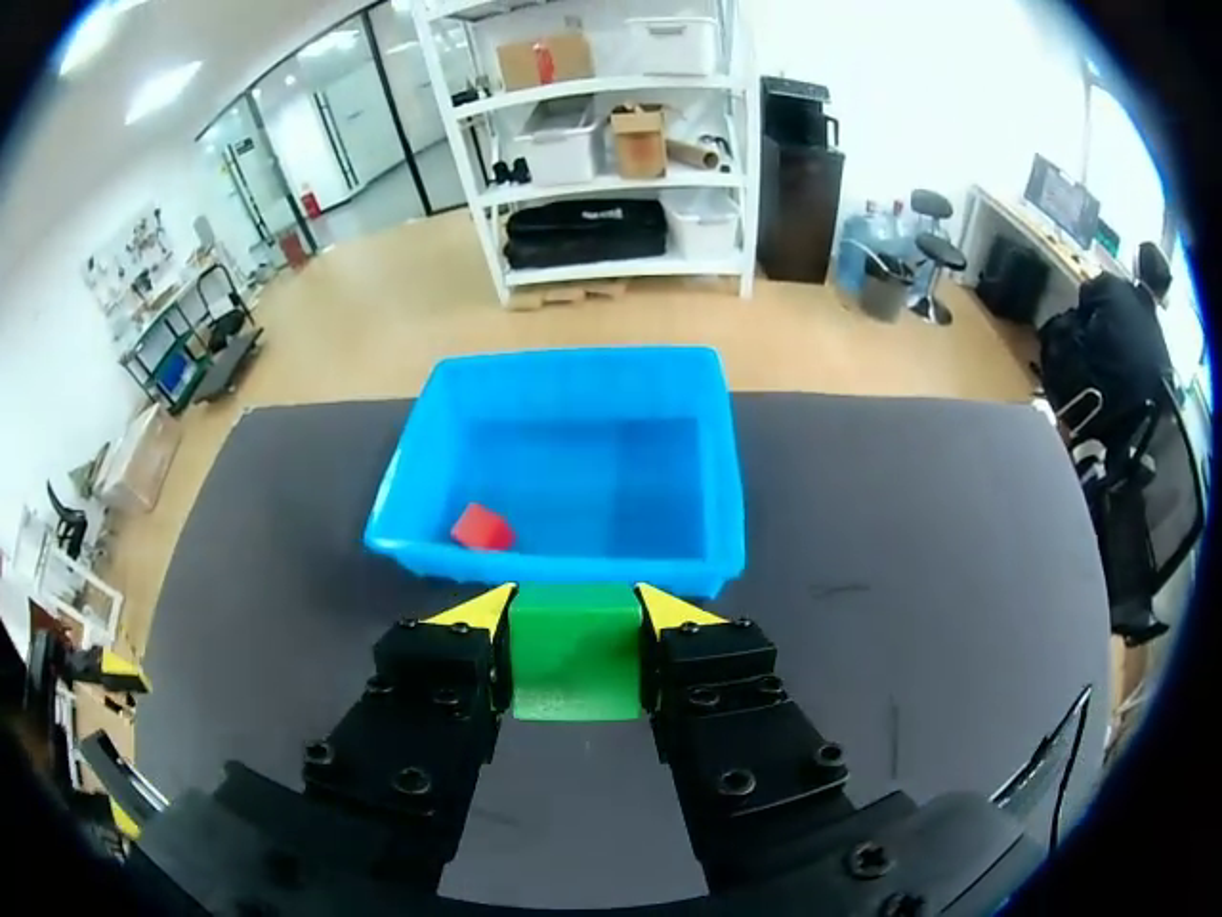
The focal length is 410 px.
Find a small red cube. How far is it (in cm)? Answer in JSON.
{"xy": [480, 528], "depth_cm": 26.5}
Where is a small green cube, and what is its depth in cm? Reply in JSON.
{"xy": [571, 661], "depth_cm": 9.1}
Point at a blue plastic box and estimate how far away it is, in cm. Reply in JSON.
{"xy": [552, 562], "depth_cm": 20.2}
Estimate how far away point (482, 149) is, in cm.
234.3
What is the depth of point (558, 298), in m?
1.712
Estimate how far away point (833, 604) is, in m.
0.223
